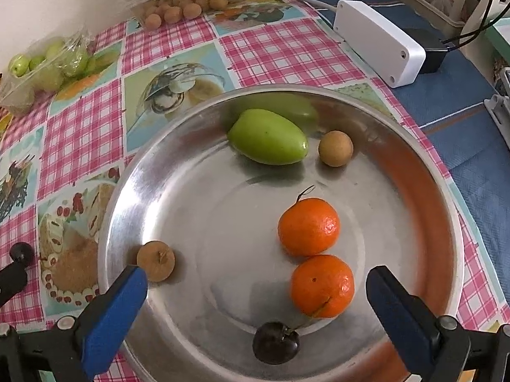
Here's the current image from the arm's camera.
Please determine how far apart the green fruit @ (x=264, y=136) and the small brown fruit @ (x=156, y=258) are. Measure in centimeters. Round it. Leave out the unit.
10
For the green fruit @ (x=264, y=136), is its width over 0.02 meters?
yes
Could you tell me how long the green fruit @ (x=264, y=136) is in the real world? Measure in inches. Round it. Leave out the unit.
2
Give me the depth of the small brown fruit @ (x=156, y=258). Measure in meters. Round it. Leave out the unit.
0.15
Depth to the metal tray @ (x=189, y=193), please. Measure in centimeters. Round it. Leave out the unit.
19
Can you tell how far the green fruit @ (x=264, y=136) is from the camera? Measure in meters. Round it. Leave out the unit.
0.17
